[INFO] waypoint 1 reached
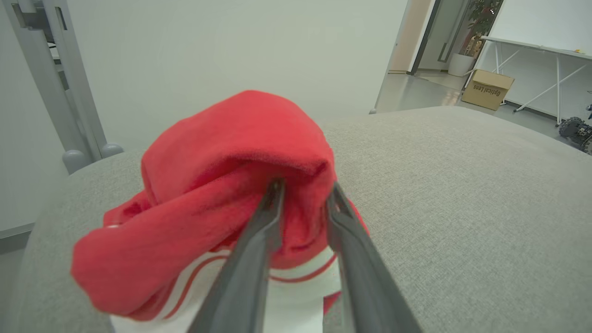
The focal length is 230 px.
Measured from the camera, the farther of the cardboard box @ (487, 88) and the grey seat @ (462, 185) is the cardboard box.
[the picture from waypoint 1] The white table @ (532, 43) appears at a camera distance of 2.4 m.
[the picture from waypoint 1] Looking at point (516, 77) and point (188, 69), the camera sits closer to point (188, 69).
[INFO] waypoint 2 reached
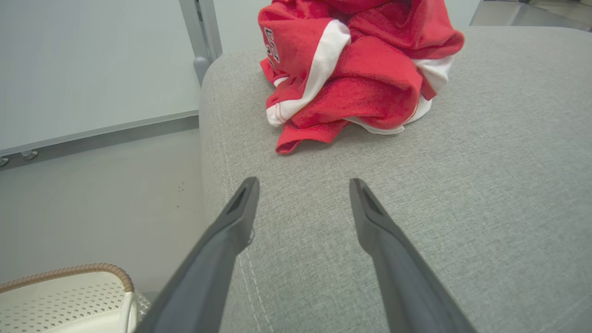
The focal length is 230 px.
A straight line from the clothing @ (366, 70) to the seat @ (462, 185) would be 0.1 m long.
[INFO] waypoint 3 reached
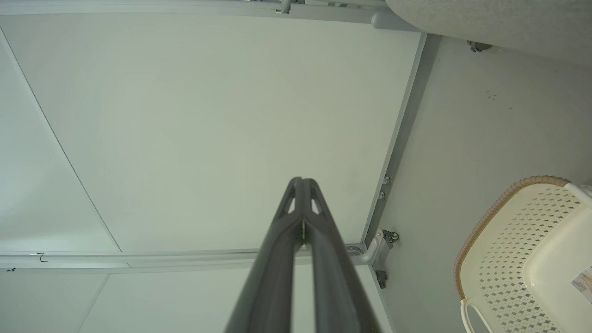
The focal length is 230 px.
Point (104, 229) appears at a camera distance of 1.0 m.
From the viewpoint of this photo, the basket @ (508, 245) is 0.4 m away.
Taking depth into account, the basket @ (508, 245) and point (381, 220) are 0.7 m apart.
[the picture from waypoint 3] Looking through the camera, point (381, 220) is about 1.1 m away.
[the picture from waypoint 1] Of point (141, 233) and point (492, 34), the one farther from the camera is point (492, 34).
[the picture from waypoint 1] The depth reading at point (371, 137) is 0.4 m.
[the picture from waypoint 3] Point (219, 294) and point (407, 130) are 1.0 m apart.
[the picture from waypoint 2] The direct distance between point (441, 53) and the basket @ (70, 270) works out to 0.5 m.
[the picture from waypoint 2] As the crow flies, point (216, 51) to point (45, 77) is 0.4 m.
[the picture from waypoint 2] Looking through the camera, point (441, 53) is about 0.2 m away.
